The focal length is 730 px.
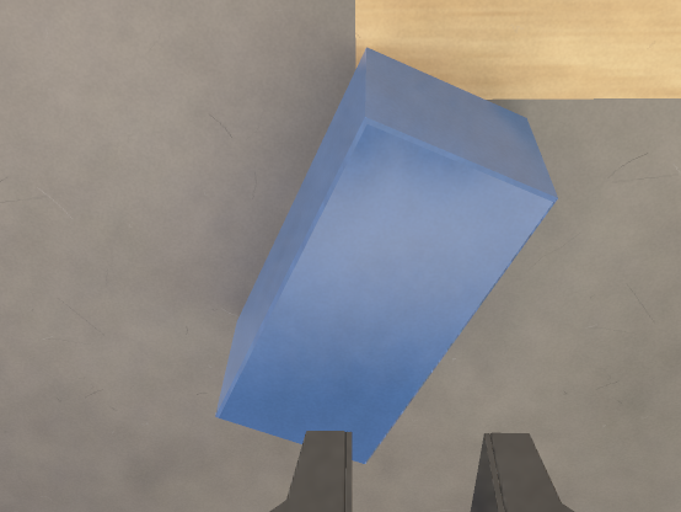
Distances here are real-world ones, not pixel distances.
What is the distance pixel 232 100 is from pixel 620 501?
0.633 feet

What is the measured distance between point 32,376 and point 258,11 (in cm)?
14.0

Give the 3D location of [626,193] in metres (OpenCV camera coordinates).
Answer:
(0.072, -0.016, 0.185)

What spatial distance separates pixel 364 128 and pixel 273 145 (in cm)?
5.0

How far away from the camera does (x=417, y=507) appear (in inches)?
10.39

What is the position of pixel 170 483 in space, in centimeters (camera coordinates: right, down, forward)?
(-6.1, 8.1, 26.1)

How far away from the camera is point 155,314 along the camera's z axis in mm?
215

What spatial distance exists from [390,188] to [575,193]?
0.066 metres

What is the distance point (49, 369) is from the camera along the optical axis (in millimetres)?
230

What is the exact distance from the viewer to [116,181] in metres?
0.188

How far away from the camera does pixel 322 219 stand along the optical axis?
0.484 feet

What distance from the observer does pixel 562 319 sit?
21.0 centimetres

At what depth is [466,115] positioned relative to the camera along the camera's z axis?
158 millimetres

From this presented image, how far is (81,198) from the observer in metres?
0.192

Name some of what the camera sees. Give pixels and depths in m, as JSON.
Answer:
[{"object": "box", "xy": [382, 256], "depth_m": 0.152}]
